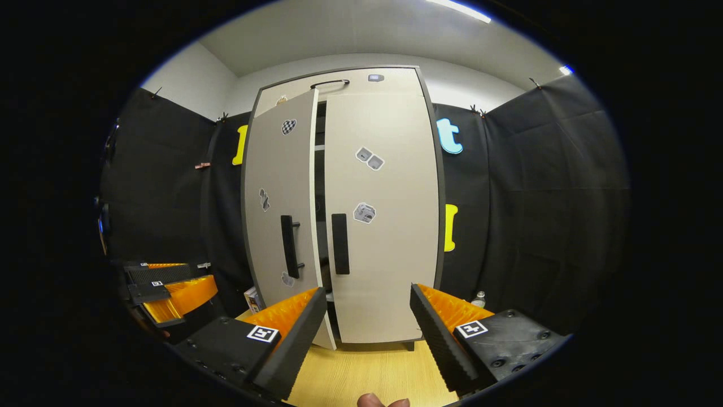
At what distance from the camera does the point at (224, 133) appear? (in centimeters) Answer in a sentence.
The depth is 90.4 centimeters.
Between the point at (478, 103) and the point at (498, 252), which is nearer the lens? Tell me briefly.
Closer: the point at (498, 252)
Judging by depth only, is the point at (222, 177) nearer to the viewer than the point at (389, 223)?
No
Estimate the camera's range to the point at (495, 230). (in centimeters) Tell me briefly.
Roughly 91.9 centimeters.
